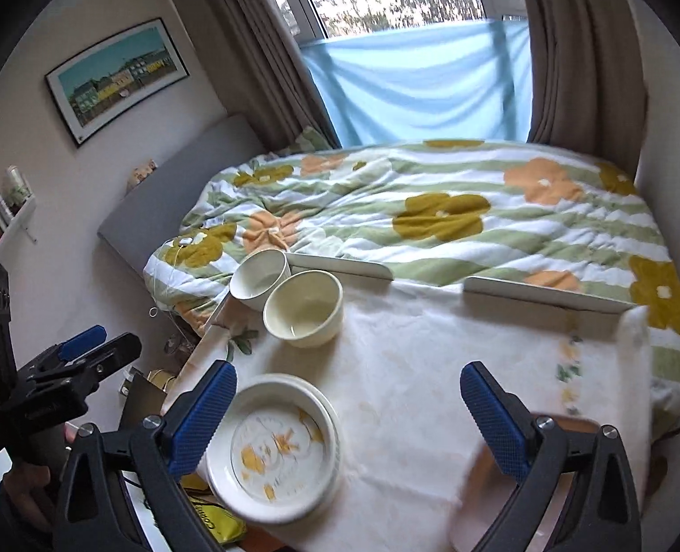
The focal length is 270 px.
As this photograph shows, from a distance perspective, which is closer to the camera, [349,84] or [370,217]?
[370,217]

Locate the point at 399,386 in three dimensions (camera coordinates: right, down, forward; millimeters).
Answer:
(71, 132, 303)

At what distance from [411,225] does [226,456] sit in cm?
71.8

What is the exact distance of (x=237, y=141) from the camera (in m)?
1.448

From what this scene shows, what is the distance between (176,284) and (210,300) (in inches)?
6.02

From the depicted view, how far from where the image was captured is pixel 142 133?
3.553 feet

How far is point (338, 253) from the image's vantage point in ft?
2.575

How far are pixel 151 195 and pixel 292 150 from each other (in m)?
0.867

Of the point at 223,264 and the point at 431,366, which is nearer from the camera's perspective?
the point at 431,366

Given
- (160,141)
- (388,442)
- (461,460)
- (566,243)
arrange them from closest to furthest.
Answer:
(461,460), (388,442), (566,243), (160,141)

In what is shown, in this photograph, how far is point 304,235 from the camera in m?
0.919

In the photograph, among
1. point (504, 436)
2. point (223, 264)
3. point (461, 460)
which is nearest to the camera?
point (504, 436)

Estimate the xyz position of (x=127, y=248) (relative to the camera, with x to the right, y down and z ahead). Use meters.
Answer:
(-0.971, -0.136, 0.967)

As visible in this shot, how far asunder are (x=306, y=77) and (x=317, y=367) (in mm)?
1536

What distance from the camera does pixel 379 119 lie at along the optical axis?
1.348m

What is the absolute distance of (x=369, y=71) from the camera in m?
1.158

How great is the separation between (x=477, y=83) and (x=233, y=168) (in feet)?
4.316

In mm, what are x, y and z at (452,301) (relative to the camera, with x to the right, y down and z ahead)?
(154, 35, 351)

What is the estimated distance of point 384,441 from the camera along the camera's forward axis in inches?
10.35

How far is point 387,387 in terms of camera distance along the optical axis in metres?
0.307

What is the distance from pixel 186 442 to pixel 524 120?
1580 mm

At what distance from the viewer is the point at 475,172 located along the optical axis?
2.721 feet

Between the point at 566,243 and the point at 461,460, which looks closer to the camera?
the point at 461,460
